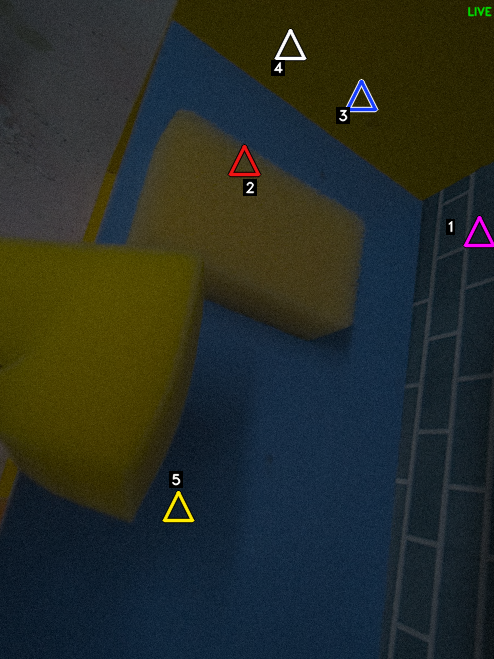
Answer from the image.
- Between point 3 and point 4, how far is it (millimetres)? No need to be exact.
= 49
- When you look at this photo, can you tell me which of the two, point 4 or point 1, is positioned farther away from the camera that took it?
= point 1
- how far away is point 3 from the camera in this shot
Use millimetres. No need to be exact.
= 254
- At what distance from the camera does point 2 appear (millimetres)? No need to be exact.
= 194
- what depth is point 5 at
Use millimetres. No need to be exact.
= 159
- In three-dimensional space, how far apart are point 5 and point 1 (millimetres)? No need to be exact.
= 526
